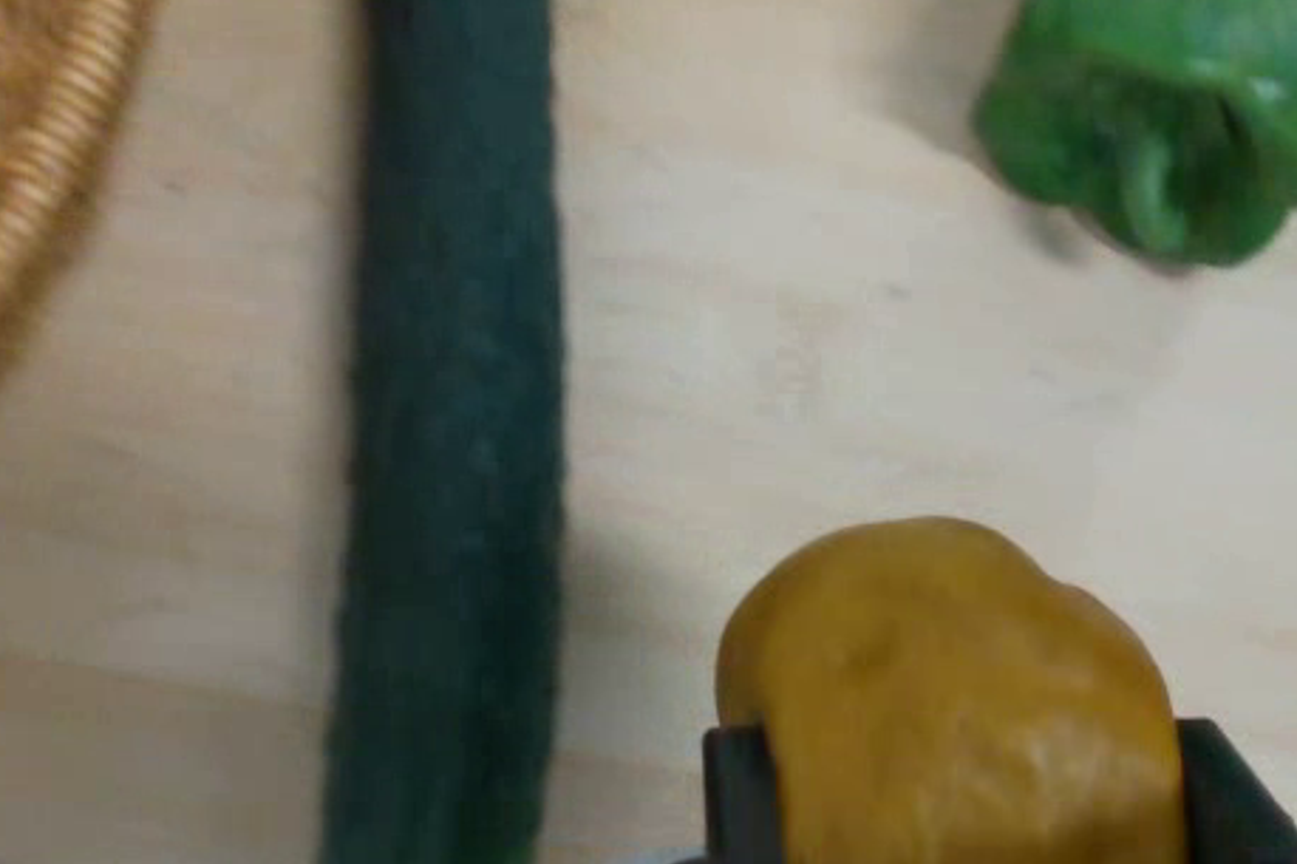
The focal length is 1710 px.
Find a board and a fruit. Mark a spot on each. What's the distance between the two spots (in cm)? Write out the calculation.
Board: at (913, 369), depth ≈ 33.7 cm
Fruit: at (984, 794), depth ≈ 16.7 cm
Gap across the image ≈ 6.8 cm
Depth gap = 33.7 − 16.7 = 17.0 cm
Straight-line distance = √(gap across the image² + depth gap²) = √(6.8² + 17.0²) = 18.3 cm
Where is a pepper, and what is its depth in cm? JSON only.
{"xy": [1187, 69], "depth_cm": 28.1}
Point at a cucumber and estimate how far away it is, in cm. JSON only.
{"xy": [451, 482], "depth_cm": 29.3}
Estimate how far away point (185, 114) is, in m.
0.333
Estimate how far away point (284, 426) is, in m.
0.324
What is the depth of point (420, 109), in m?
0.306
